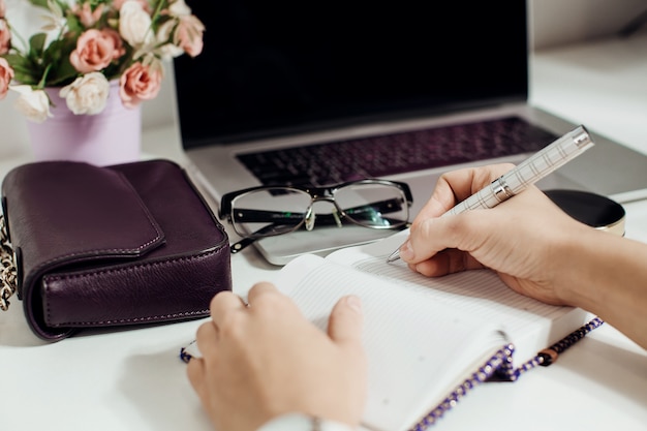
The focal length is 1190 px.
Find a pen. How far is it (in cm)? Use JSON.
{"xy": [523, 175], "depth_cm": 73.7}
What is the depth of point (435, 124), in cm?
105.7
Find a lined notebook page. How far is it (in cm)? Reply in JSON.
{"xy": [472, 297], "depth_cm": 73.3}
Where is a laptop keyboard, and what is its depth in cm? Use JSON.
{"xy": [395, 151], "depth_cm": 99.1}
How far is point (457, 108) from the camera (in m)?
1.081
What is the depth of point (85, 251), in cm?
71.4
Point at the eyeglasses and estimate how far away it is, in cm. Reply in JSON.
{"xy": [301, 209], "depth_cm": 86.3}
